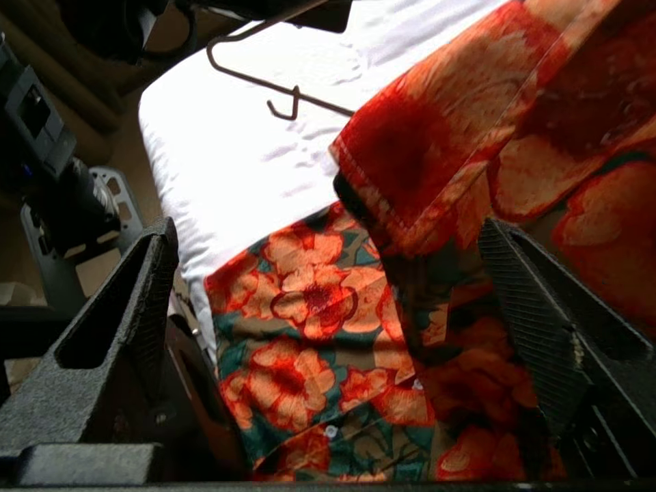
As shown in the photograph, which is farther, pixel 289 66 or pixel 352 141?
pixel 289 66

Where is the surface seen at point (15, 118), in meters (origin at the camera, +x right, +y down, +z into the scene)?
(-0.301, -0.123, 0.403)

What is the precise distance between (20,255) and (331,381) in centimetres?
135.2

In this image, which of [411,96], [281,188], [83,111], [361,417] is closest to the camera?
[411,96]

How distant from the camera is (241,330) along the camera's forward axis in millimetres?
541

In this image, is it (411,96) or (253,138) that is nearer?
(411,96)

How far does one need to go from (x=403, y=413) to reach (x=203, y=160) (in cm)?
43.8

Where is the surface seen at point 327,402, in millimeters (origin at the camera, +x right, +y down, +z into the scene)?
(-1, 172, 485)

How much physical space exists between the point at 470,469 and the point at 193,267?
407mm

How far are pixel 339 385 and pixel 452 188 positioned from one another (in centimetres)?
38.1

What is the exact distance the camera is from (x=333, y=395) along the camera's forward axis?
0.49 meters

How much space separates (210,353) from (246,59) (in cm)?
44.6

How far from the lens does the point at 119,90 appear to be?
1534 mm

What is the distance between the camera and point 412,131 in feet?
0.51

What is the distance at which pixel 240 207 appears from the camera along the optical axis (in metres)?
0.60

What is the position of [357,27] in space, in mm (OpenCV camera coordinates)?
(44, -328, 665)

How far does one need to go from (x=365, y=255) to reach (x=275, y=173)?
0.579ft

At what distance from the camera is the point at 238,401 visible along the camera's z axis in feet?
1.72

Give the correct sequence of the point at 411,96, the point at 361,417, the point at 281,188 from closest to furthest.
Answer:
the point at 411,96 → the point at 361,417 → the point at 281,188

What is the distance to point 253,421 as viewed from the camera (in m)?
0.51

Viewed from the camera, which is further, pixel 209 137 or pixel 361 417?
pixel 209 137

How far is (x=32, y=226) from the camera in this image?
0.59 metres

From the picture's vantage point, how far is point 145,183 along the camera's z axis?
1.39 meters
